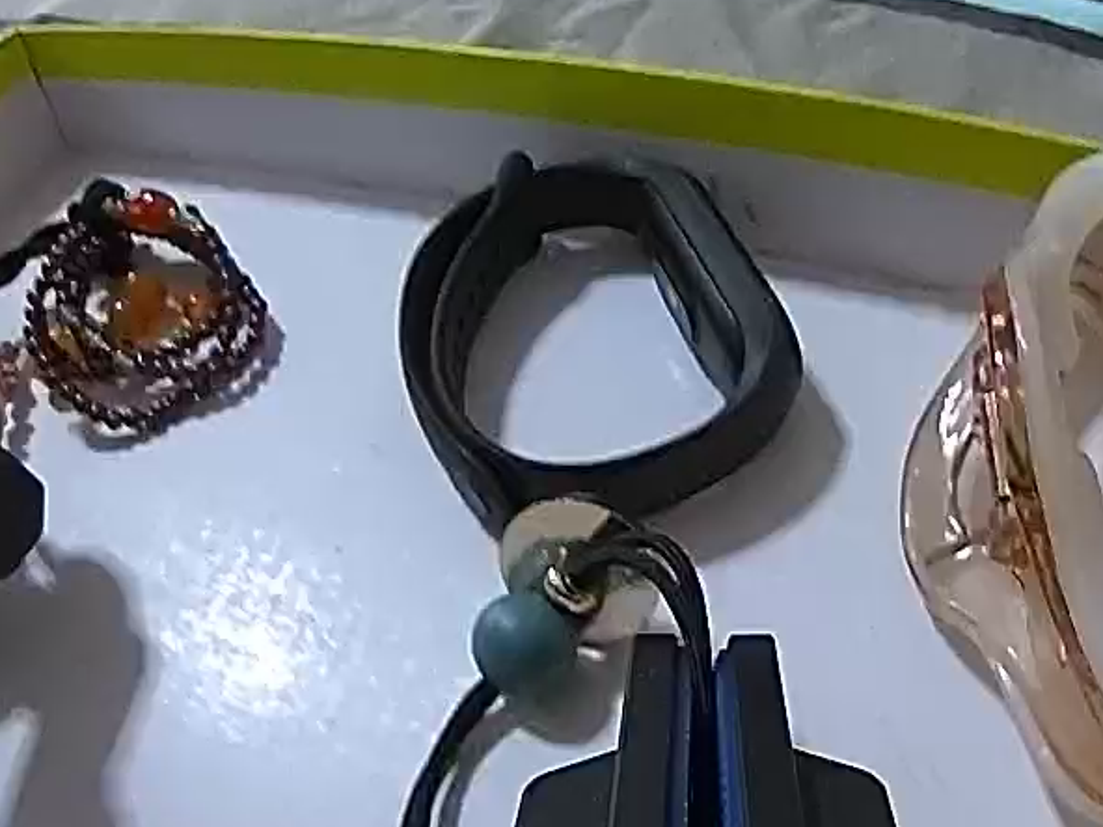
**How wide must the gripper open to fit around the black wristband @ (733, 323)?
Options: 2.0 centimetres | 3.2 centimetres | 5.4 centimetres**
5.4 centimetres

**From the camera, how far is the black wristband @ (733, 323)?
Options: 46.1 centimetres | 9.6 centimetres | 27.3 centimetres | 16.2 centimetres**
16.2 centimetres

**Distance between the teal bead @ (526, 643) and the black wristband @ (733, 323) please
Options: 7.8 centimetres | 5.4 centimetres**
5.4 centimetres

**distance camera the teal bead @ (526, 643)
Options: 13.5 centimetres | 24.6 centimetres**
13.5 centimetres

